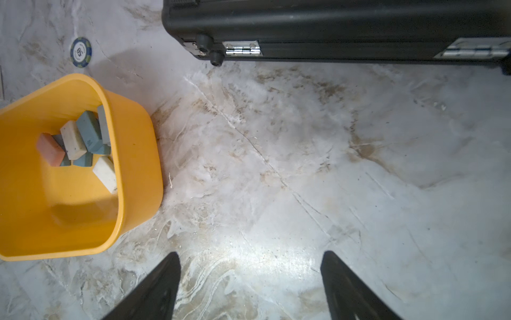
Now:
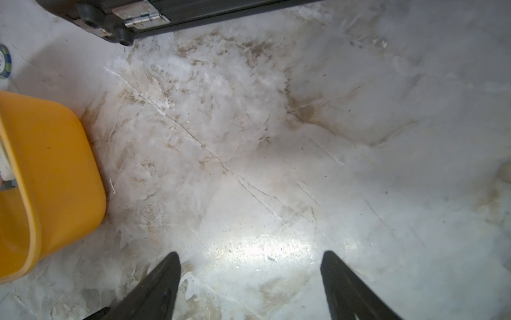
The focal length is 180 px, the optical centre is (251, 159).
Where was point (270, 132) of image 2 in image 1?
[331, 160]
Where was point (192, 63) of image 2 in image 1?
[269, 90]
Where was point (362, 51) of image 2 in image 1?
[423, 109]
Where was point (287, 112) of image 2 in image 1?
[350, 146]
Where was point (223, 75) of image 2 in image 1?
[295, 105]
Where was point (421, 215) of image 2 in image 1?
[457, 253]
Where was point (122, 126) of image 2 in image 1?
[191, 130]
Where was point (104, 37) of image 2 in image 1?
[196, 55]
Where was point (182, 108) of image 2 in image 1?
[252, 126]
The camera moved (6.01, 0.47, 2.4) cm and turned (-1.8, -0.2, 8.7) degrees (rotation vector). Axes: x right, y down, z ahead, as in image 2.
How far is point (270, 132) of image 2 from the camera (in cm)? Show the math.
In image 1: (331, 160)
Lens distortion: small
Corrected for the turn = (331, 160) rotated by (1.8, 0.2, -8.7) degrees = (331, 142)
Parallax in x = 331 - 270 = 61 px
Pixels from centre = 331 - 251 = 80 px
Depth = (focal length * move right - pixels from centre * move ahead) / parallax = (180 * 6.01 - 80 * 2.4) / 61 = (1081.8 - 192) / 61 = 889.8 / 61 = 14.6 cm
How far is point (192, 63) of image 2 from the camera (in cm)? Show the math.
In image 1: (269, 90)
Lens distortion: small, but non-square pixels can throw off triangulation
Depth by eye ≈ 15.9 cm
